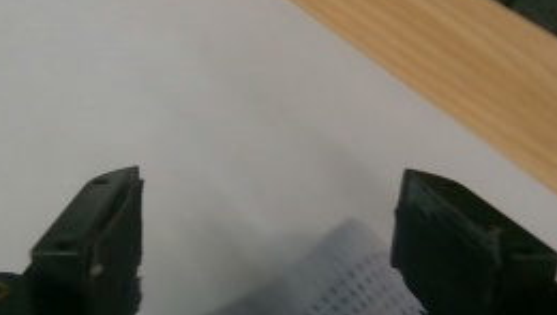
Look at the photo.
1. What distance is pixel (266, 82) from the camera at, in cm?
Approximately 20.7 cm.
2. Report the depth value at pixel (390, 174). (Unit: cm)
Approximately 18.8 cm.
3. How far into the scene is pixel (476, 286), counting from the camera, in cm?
Approximately 7.7 cm.
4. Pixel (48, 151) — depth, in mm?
Approximately 181 mm.
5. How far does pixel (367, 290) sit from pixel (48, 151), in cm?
Approximately 13.5 cm.
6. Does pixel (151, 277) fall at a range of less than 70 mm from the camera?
No.
